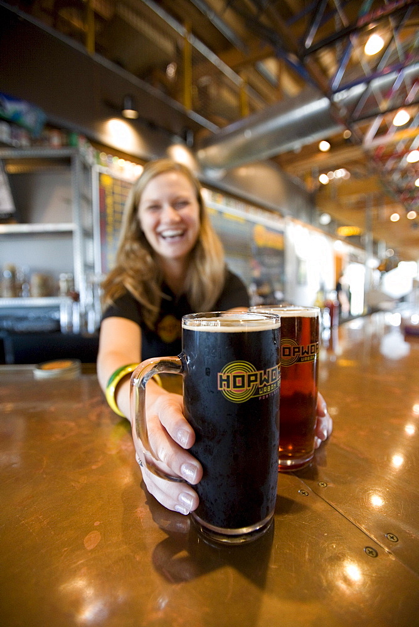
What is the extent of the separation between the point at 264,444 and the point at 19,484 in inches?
15.0

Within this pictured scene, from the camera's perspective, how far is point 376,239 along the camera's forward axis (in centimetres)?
1081

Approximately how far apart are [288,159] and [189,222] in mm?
4651

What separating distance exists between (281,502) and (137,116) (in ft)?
11.2

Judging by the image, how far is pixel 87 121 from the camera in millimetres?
2746

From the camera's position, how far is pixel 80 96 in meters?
2.69

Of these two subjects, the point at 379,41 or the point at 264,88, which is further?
the point at 264,88

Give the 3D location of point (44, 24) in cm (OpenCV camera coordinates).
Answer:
(-128, -225, 244)

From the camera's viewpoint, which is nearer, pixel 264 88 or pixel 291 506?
pixel 291 506

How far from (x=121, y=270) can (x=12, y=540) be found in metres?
1.08

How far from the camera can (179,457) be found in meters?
0.37

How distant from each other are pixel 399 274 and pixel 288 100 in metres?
3.49

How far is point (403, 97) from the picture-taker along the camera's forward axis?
117 inches

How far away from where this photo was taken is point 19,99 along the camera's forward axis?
2367mm

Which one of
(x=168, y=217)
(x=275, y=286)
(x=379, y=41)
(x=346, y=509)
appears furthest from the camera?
(x=275, y=286)

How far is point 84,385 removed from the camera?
1.01 m

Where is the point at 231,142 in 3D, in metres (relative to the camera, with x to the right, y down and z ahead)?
(0.24, -1.82, 3.33)

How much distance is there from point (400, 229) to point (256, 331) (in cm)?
1117

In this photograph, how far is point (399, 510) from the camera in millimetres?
409

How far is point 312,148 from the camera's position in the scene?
480 centimetres

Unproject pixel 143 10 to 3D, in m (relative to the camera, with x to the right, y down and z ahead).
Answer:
(-0.58, -2.68, 2.77)

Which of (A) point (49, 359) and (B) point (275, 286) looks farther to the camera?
(B) point (275, 286)

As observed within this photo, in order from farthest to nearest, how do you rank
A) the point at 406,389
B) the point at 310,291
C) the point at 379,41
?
the point at 310,291, the point at 379,41, the point at 406,389
